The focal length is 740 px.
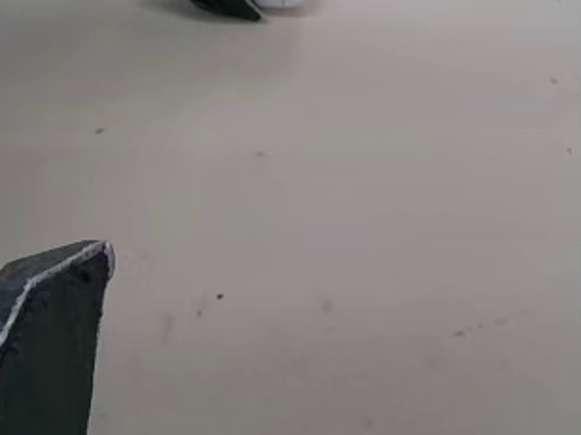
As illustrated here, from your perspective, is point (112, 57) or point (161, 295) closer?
point (161, 295)

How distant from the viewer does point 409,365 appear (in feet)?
0.809

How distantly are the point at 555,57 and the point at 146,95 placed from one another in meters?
0.184

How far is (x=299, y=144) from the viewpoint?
300 millimetres

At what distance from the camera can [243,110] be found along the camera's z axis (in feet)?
1.015

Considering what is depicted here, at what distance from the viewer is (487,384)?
0.242m

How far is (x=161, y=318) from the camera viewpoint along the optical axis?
0.832ft

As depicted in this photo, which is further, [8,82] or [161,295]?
[8,82]

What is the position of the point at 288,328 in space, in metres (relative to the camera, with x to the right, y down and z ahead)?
(0.000, 0.038, 0.255)

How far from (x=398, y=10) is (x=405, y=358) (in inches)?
6.99

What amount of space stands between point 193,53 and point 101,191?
0.274ft

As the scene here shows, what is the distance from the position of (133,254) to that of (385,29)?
0.525ft

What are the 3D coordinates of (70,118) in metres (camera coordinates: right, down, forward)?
(-0.089, -0.040, 0.302)

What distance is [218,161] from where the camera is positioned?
0.962 feet

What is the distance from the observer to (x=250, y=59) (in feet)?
1.077

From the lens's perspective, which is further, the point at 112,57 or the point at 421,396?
the point at 112,57

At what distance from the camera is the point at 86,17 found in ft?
1.114

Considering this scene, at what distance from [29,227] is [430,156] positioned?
0.511 ft

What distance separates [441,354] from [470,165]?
83 mm

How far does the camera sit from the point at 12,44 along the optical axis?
1.069 ft

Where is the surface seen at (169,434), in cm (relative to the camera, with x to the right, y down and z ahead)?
(-3.7, 6.7, 23.1)
